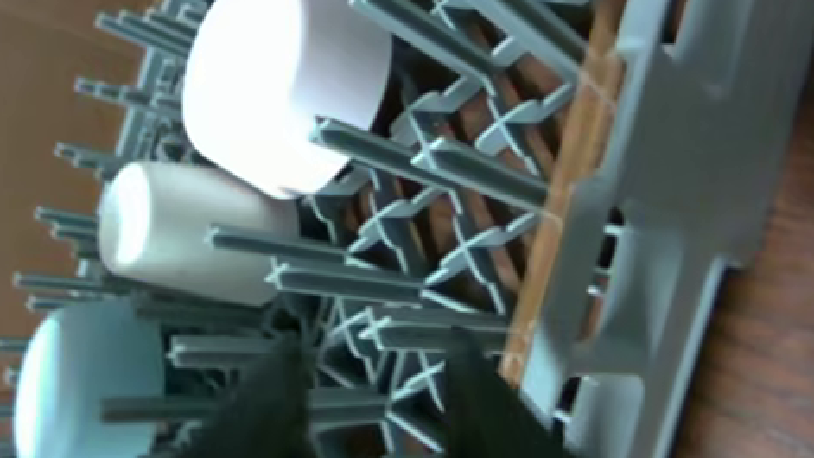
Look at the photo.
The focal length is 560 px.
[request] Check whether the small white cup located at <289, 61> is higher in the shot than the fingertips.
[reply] yes
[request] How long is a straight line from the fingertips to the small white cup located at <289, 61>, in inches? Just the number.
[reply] 6.1
